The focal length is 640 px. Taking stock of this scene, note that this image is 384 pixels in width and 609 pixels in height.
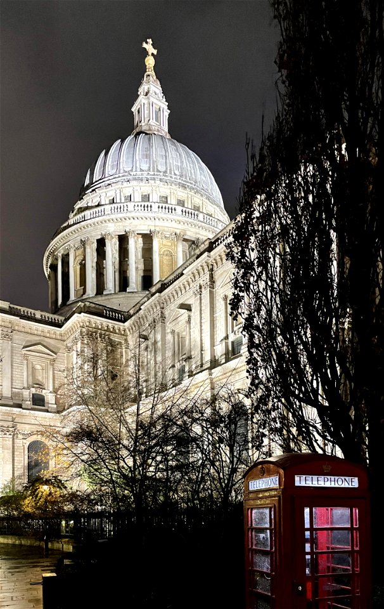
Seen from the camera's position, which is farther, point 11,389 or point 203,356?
point 11,389

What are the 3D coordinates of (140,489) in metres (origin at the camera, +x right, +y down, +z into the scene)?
(-1.29, 4.68, 16.17)

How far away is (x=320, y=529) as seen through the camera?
8062 mm

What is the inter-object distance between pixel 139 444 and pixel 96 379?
16337mm

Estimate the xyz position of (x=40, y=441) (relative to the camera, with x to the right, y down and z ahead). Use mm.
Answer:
(-12268, 11136, 51844)

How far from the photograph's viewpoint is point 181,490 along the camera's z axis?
65.4ft

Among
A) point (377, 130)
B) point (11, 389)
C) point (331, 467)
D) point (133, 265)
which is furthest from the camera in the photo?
point (133, 265)

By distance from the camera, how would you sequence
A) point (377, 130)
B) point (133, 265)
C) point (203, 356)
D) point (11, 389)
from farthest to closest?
point (133, 265), point (11, 389), point (203, 356), point (377, 130)

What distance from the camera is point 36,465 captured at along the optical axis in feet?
166

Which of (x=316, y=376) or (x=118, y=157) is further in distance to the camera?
(x=118, y=157)

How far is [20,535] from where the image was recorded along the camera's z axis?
30.8 meters

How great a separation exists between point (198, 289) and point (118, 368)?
835 centimetres

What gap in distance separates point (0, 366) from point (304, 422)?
41207mm

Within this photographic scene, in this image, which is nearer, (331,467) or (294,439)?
(331,467)

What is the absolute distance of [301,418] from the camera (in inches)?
522

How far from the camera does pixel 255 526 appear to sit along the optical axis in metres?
8.78

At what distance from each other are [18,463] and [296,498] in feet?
148

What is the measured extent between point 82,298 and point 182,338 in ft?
74.1

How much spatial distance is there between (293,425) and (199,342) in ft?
88.1

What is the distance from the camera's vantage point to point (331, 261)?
44.7 feet

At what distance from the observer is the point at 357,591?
805 cm

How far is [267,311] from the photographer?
14758 millimetres

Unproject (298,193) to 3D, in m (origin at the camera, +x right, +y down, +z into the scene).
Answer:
(2.34, -2.45, 14.09)
